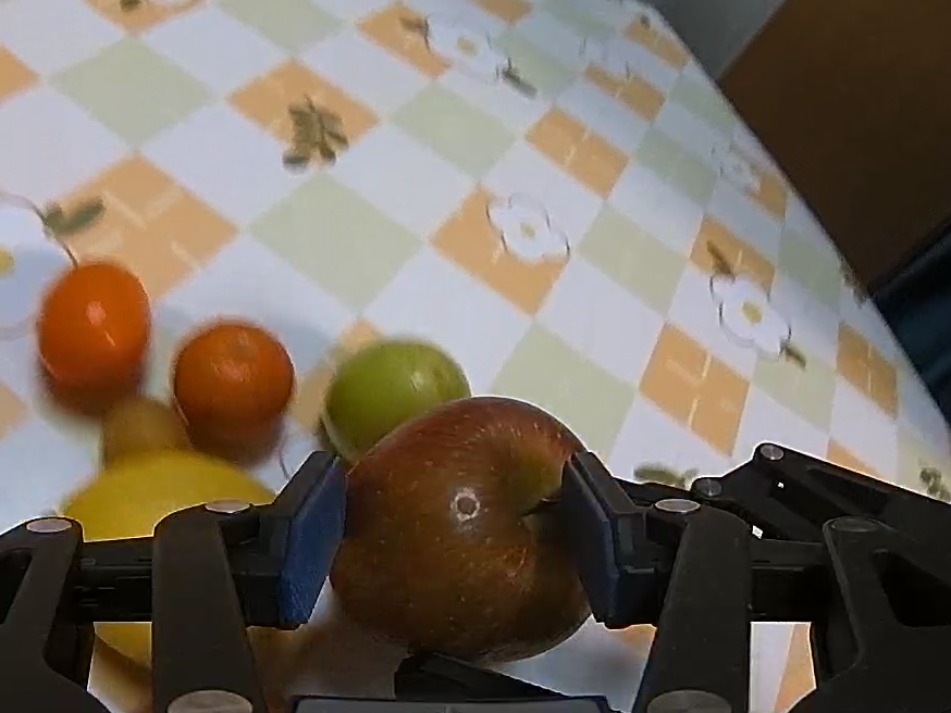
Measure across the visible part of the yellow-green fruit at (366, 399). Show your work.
True size ≈ 4.5 cm
Edge pixels: (322, 425), (446, 355)
Apparent size = √((446 − 322)² + (425 − 355)²) = 142 px
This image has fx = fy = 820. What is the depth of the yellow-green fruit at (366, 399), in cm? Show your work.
Depth = focal length × true size ÷ apparent size = 820 × 4.5 ÷ 142 = 26.0 cm
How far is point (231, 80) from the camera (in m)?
0.354
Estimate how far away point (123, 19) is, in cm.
34.6
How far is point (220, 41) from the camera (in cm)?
36.7
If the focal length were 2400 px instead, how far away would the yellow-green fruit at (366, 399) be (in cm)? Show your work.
Depth = focal length × true size ÷ apparent size = 2400 × 4.5 ÷ 142 = 76.1 cm
